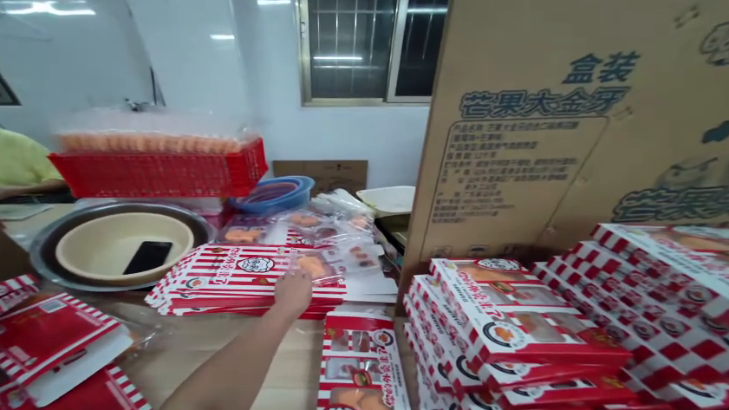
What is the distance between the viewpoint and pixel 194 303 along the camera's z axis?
1.474 feet

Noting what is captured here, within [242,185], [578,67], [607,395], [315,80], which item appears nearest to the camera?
[607,395]

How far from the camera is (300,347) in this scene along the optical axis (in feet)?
1.425

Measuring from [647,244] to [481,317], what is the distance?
20.0 cm

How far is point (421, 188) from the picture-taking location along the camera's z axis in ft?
1.273

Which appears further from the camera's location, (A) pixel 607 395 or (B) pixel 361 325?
(B) pixel 361 325

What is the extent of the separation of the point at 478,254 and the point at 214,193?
657mm

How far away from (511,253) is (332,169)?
68.53 inches

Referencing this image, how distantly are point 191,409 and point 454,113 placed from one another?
0.448m

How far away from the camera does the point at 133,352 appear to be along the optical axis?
38.4 cm

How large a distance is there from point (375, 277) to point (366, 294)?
0.206 feet

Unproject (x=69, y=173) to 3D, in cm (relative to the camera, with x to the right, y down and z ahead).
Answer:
(-72.5, -10.5, 61.3)

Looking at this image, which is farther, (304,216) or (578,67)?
(304,216)

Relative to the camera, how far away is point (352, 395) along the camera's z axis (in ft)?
1.117

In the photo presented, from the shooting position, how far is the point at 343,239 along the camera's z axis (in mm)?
745

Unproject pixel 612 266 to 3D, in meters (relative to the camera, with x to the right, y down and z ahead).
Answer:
(0.279, 0.095, 0.335)

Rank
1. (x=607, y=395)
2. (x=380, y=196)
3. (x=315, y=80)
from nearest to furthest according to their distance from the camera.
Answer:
(x=607, y=395) → (x=380, y=196) → (x=315, y=80)

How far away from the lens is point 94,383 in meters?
0.304

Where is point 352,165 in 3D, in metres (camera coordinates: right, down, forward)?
(-0.095, -0.370, 2.063)

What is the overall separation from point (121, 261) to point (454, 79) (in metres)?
0.848

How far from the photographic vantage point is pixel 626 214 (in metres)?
0.457

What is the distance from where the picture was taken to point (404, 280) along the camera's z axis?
474mm
